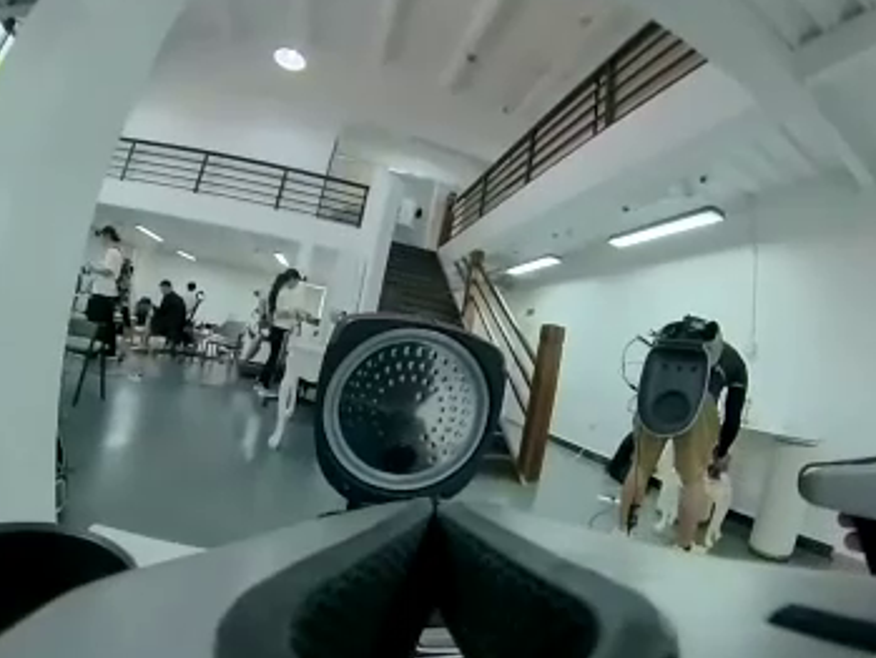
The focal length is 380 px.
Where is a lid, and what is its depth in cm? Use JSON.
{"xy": [405, 410], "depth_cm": 51.4}
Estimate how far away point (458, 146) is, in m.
6.223
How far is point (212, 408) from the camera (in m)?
3.114
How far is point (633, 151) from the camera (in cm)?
233.5
